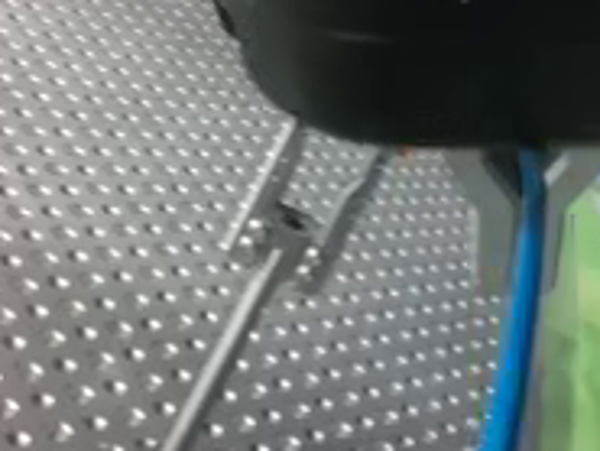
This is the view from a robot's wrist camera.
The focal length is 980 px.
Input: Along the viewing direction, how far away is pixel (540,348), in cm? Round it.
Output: Somewhere near 53 centimeters.
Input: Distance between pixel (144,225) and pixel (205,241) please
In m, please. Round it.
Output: Close to 0.03 meters.
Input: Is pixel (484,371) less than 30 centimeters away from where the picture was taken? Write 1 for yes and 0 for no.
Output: 0
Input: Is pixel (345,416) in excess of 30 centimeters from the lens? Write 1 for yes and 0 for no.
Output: 1
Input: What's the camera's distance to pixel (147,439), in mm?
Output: Estimated at 379 millimeters.
